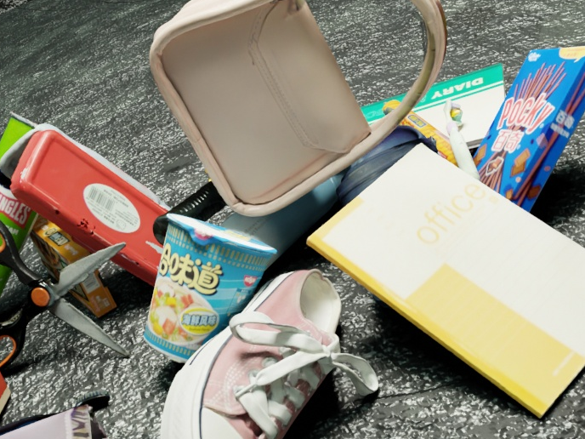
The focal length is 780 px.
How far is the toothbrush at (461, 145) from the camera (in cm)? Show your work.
Edges: (449, 99), (468, 174)
Real size across the line of sight: about 7.2 cm
Apparent size = sqrt((468 - 449)^2 + (174 - 99)^2) = 77 px
Distance = focal length * real size / apparent size = 780 * 7.2 / 77 = 72.9 cm
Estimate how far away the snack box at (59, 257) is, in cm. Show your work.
Edges: (32, 227), (116, 307)
Real size across the line of sight: about 12.5 cm
Apparent size = sqrt((116 - 32)^2 + (307 - 227)^2) = 116 px
Distance = focal length * real size / apparent size = 780 * 12.5 / 116 = 84.1 cm
